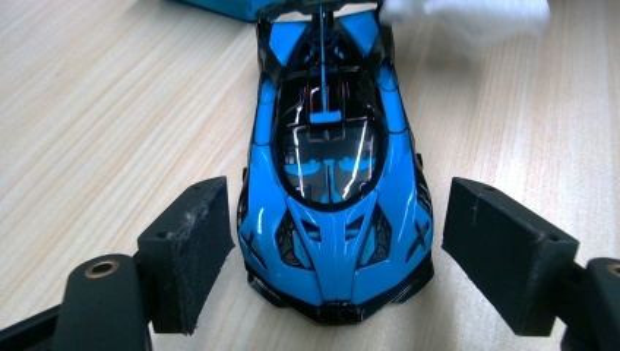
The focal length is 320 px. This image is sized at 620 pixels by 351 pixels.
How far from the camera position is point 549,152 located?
134 millimetres

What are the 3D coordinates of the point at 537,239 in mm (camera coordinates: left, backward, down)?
(-44, -61, 12)

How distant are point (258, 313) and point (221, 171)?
0.224ft

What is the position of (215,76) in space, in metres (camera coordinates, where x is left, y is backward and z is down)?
(0.057, -0.192, -0.060)

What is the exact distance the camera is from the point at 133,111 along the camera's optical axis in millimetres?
185

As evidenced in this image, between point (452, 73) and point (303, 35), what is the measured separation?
0.081 meters

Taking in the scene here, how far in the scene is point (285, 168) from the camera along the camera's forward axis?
0.104 meters

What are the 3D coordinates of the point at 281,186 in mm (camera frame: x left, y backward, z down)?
(9, -100, 3)

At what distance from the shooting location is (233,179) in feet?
0.493

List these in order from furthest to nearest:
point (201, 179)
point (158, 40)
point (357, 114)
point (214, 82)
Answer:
point (158, 40) > point (214, 82) > point (201, 179) > point (357, 114)

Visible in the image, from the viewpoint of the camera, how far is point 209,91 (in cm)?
18.6

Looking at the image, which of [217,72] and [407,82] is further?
[217,72]

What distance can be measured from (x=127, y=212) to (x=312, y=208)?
0.095m

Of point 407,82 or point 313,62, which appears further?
point 407,82

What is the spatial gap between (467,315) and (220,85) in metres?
0.167

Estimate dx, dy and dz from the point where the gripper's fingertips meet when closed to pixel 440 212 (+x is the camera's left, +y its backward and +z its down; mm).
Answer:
(-42, -12, 7)

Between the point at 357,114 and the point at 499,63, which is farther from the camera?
the point at 499,63

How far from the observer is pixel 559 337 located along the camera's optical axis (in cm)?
8.6

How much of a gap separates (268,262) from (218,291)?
0.032 m

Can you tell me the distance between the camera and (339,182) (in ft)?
0.350

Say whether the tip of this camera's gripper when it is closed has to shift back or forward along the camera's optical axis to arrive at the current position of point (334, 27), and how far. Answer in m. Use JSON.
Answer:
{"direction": "forward", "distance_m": 0.033}

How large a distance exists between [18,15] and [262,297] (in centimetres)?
33.8

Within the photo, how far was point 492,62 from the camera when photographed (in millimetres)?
166

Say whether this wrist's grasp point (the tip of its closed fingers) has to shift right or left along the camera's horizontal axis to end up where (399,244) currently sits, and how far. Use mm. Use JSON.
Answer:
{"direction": "right", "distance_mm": 19}

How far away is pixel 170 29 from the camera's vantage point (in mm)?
227

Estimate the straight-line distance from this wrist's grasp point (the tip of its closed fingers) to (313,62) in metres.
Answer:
0.058

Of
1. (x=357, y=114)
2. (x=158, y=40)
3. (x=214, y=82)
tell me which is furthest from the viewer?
(x=158, y=40)
